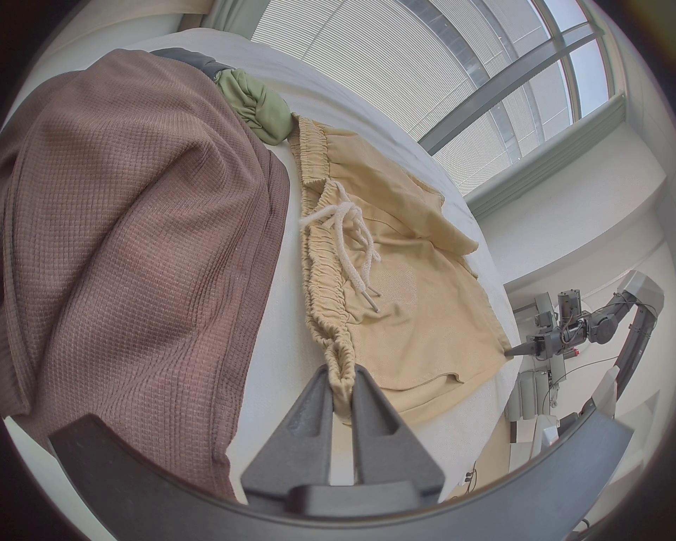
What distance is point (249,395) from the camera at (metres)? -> about 0.088 metres
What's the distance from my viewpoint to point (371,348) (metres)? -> about 0.132 metres
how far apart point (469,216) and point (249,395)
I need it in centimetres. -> about 121.1 centimetres
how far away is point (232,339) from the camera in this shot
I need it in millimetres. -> about 87 millimetres
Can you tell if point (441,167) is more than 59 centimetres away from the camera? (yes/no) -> yes
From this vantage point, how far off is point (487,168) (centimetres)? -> about 122.5 centimetres
